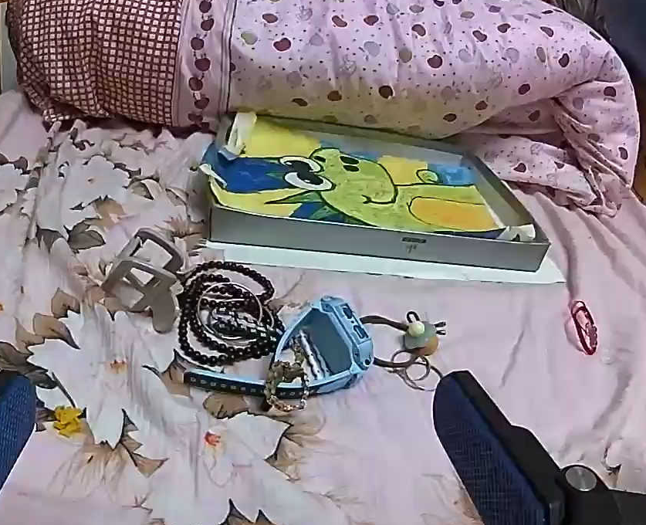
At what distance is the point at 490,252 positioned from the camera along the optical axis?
17.58 inches

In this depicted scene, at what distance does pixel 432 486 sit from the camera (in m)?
0.239

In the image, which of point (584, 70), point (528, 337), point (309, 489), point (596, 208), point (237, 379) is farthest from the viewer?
point (596, 208)

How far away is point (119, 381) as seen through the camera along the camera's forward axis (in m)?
0.249

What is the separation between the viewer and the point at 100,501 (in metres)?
0.184

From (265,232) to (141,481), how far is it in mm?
244

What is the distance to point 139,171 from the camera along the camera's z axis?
0.485m

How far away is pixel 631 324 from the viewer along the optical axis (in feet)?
1.324

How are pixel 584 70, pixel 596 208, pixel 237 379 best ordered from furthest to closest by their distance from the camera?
pixel 596 208 → pixel 584 70 → pixel 237 379

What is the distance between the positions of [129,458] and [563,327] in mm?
367

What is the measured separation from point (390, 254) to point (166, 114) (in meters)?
0.334

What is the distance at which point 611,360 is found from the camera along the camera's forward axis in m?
0.360

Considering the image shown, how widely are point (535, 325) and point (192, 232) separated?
313 mm

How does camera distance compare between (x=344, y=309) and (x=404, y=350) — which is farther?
(x=404, y=350)

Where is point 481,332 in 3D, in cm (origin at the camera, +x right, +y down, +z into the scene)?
(13.0, 5.6, 36.7)

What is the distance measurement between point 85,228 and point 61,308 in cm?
9.7

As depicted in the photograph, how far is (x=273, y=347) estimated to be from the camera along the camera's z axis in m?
0.306

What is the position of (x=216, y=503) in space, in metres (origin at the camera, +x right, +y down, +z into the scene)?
(-0.046, 0.115, 0.201)

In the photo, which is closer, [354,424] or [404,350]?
[354,424]

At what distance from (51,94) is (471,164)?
0.579 metres

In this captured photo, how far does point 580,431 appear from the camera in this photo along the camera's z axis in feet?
0.946

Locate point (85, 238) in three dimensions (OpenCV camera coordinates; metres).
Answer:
(-0.189, -0.018, 0.346)

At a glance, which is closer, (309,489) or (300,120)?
(309,489)
